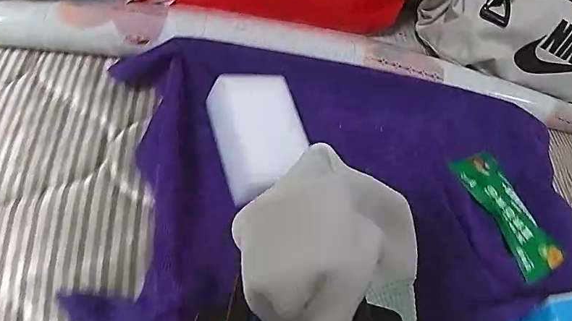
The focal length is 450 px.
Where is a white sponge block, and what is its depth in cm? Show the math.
Location: (257, 127)
Edge pixels: (216, 145), (299, 118)
Span in pixels = sqrt((299 - 216)^2 + (145 - 118)^2) = 87 px
Actual span ≈ 5.7 cm
Depth = focal length * actual span / span in pixels = 450 * 5.7 / 87 = 29.5 cm
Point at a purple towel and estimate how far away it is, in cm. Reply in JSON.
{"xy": [362, 120], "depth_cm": 36.0}
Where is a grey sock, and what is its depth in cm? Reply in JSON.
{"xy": [326, 257], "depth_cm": 10.3}
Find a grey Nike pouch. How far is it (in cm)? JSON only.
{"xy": [536, 19], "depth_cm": 40.4}
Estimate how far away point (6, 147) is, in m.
0.249
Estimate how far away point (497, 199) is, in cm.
35.2
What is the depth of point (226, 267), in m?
0.245
